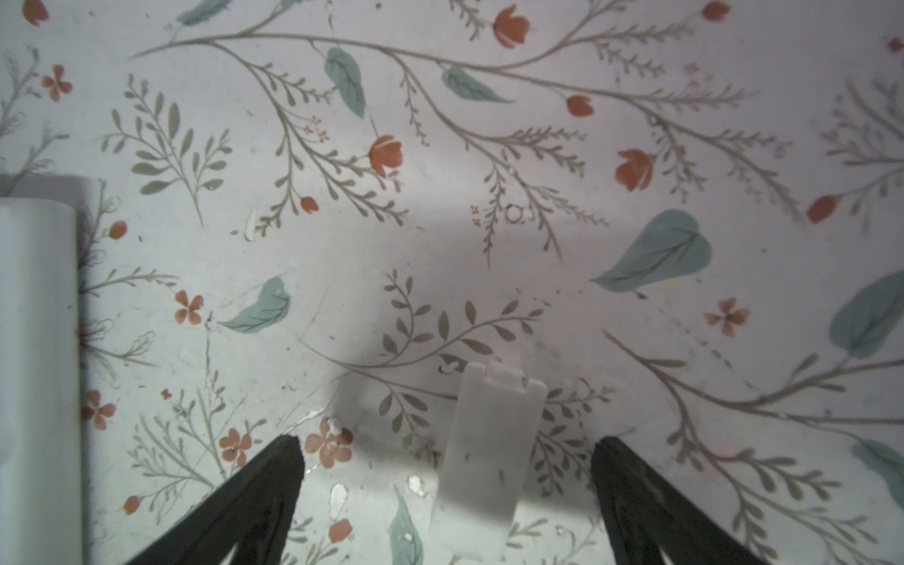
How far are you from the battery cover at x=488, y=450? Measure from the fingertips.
18 mm.
